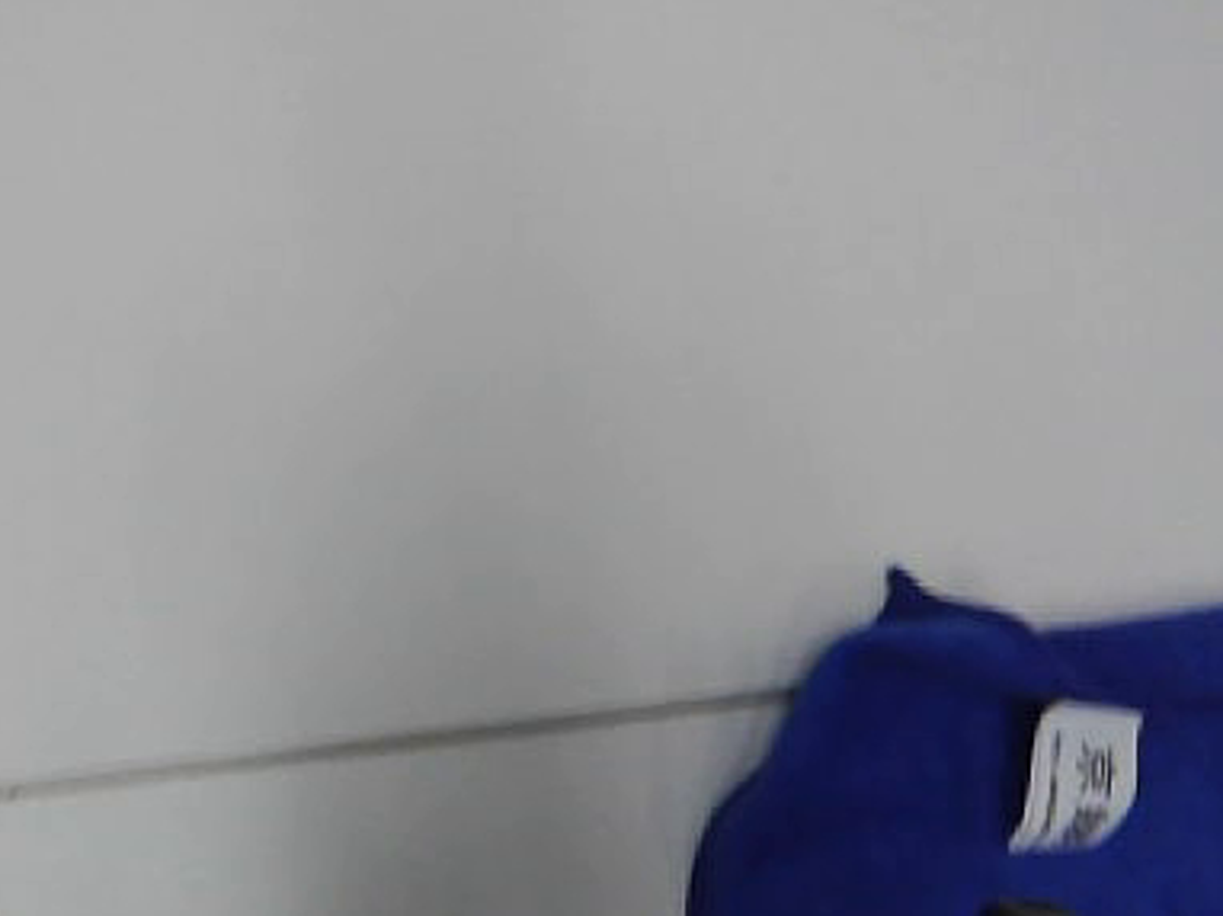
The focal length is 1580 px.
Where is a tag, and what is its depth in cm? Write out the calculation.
Location: (1086, 744)
Edge pixels: (1065, 849), (1099, 706)
Span in the image = sqrt((1099 - 1065)^2 + (849 - 706)^2) = 147 px
Physical span: about 3.0 cm
Depth = focal length * physical span / span in the image = 1580 * 3.0 / 147 = 32.2 cm
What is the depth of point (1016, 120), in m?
0.396
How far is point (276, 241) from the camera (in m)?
0.370
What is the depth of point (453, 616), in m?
0.338
